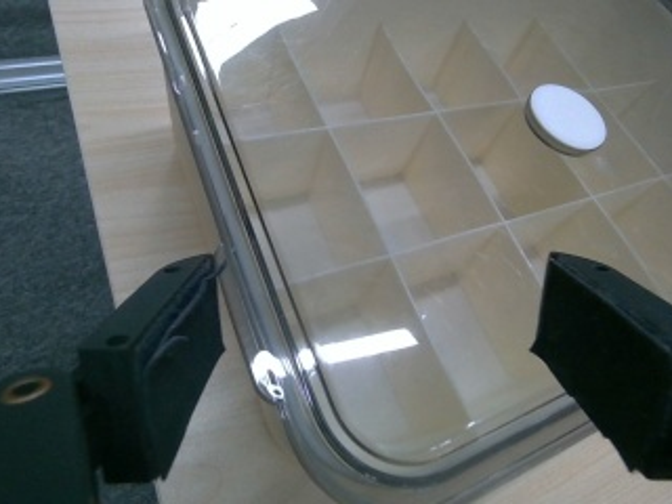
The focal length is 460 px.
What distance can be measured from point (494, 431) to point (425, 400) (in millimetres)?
58

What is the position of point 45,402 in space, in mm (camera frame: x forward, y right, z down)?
(60, -39, 20)

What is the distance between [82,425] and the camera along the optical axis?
5.7 cm

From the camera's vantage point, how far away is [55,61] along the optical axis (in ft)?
3.25

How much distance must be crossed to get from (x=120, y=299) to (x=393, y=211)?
0.449 ft

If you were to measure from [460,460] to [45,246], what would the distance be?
911 millimetres

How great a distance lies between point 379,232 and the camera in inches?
6.90

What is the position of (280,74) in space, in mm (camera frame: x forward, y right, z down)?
(224, -27, -87)

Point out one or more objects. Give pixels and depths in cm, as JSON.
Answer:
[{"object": "lid", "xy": [477, 211], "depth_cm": 20.7}]

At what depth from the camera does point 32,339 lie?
755mm

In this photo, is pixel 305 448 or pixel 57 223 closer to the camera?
pixel 305 448

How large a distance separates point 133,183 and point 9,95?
98.7 cm

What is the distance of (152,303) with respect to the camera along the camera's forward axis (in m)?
0.08

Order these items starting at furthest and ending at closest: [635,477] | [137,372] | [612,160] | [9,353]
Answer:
1. [9,353]
2. [612,160]
3. [635,477]
4. [137,372]

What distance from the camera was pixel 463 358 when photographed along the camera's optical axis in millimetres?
212

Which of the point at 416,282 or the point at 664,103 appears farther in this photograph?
the point at 664,103

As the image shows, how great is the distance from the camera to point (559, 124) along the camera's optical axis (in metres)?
0.18

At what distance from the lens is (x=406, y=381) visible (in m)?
0.19
